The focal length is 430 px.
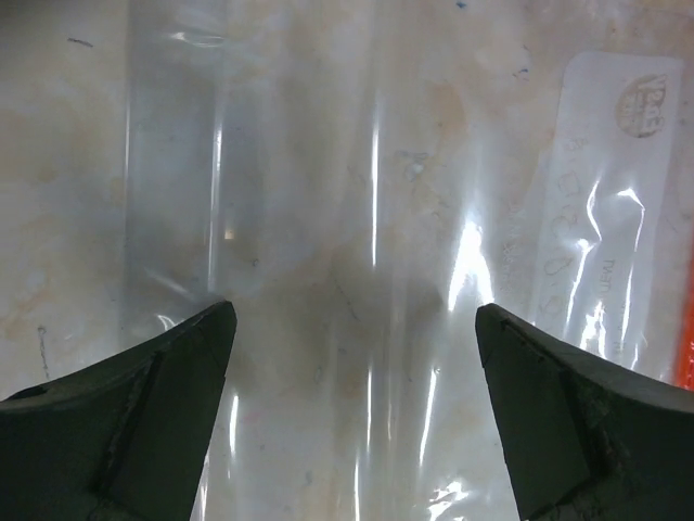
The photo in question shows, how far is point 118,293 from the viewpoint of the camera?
5.68 inches

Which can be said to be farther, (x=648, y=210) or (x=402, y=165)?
(x=648, y=210)

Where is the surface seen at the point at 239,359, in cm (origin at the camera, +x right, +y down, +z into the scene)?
(-4.1, 3.6, 15.4)

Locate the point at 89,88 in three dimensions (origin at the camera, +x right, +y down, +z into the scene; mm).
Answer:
(-85, -56, 136)

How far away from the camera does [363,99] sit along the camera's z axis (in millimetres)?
152

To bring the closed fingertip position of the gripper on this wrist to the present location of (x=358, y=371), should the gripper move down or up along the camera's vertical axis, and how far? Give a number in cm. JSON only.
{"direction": "down", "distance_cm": 2.3}

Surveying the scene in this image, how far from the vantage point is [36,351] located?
0.465ft

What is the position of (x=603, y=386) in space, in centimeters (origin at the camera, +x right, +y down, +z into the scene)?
(4.6, 2.3, 7.8)

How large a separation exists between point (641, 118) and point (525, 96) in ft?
0.175

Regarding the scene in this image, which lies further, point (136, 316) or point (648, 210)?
point (648, 210)

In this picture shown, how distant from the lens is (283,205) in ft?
0.496

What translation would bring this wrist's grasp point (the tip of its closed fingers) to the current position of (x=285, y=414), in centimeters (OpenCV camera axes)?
(-2.6, 3.9, 1.1)

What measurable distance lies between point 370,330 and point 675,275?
0.138 metres

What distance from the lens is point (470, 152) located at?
0.161 meters

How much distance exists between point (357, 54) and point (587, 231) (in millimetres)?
116

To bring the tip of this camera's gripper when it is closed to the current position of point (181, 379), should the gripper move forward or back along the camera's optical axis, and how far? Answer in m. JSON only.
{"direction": "back", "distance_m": 0.043}

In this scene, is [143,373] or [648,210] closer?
[143,373]

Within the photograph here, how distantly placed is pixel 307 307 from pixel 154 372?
0.070 metres

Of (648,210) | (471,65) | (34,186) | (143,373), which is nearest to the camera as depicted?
(143,373)

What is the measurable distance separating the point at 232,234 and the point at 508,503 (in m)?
0.162

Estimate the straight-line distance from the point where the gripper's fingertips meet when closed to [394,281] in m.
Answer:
0.022

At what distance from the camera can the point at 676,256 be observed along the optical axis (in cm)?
18.3

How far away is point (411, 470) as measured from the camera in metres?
0.172

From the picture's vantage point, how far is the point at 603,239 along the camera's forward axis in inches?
6.92

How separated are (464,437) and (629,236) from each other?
110mm

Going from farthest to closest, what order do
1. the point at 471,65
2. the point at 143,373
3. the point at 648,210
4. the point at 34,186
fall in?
the point at 648,210
the point at 471,65
the point at 34,186
the point at 143,373

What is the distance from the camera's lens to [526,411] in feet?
0.350
